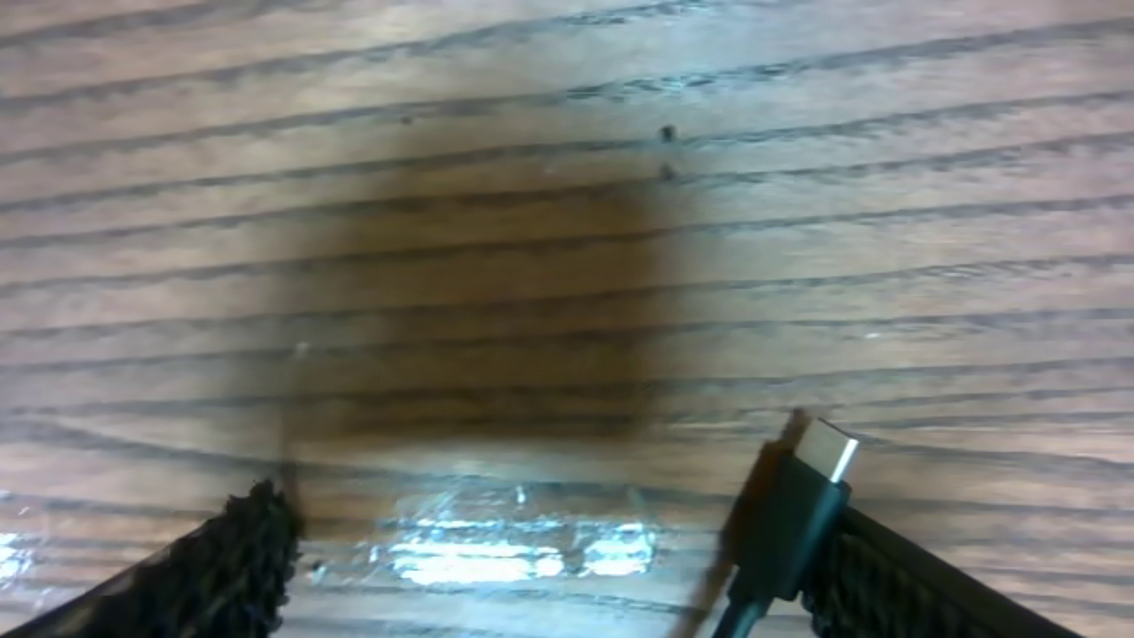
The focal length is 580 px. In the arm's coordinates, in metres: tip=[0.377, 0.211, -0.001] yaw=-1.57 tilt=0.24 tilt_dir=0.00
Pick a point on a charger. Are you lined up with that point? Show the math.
Charger: pixel (791, 521)
Where the gripper would land: (561, 511)
Offset right in the picture: about 0.038 m
Offset up in the picture: about 0.002 m
Picture right, in the arm's axes = (cos(yaw), sin(yaw)) = (cos(-1.57), sin(-1.57)) = (0.001, -1.000)
Picture up, in the arm's axes = (-sin(yaw), cos(yaw)) = (1.000, 0.001)
Move = offset right * picture right + offset up * picture up = 0.038 * (0.001, -1.000) + 0.002 * (1.000, 0.001) = (0.002, -0.038) m
Target = tip + move = (0.377, 0.211) + (0.002, -0.038) = (0.379, 0.173) m
Length of the move = sqrt(0.002^2 + (-0.038)^2) = 0.038 m
Lined up (within 0.02 m)? 0.038 >= 0.02, so no
